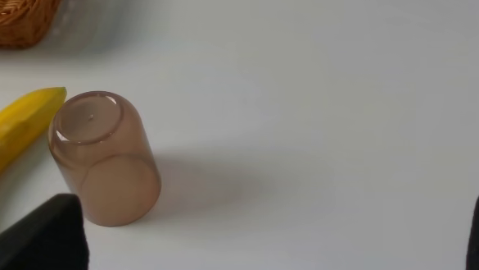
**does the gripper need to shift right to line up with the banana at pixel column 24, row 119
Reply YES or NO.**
NO.

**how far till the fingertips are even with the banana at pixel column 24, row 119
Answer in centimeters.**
28.3 cm.

